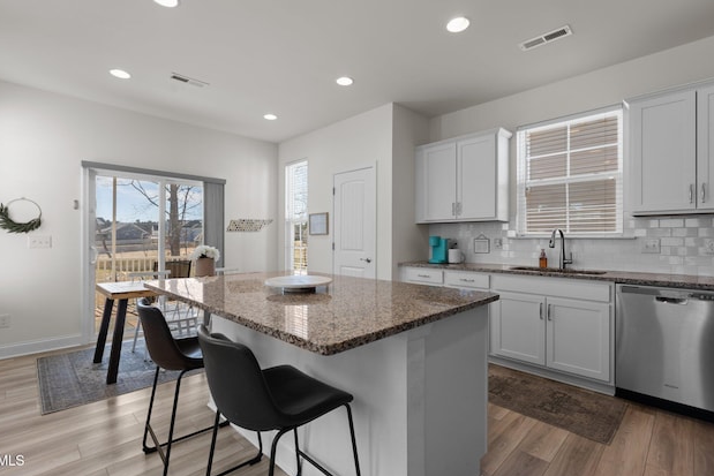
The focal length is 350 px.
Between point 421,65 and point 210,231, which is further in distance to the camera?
point 210,231

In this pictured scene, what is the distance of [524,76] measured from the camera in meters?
3.33

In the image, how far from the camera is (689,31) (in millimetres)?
2609

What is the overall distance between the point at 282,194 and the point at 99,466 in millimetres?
4255

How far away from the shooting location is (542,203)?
3600 millimetres

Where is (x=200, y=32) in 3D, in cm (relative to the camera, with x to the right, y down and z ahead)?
(-117, -153, 262)

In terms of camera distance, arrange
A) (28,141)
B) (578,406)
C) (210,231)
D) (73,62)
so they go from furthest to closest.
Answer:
(210,231) > (28,141) > (73,62) > (578,406)

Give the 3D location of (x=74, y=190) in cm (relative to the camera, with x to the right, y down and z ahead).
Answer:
(-314, -53, 391)

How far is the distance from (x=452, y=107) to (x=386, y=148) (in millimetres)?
929

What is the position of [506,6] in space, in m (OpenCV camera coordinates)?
(0.99, -1.53, 2.34)

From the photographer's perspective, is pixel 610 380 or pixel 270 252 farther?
pixel 270 252

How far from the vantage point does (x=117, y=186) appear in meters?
4.27

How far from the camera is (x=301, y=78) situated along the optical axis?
341 cm

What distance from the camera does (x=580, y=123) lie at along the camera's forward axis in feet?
11.0

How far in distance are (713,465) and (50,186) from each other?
227 inches

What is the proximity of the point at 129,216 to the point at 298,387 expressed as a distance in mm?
4006

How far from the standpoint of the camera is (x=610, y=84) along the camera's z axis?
10.3 ft

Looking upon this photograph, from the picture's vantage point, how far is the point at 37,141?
3681mm

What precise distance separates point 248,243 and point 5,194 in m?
2.70

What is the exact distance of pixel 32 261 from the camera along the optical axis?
12.1 ft

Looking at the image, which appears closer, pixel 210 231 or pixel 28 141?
pixel 28 141

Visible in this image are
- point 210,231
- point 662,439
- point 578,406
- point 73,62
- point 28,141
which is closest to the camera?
point 662,439

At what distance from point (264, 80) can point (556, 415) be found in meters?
3.69
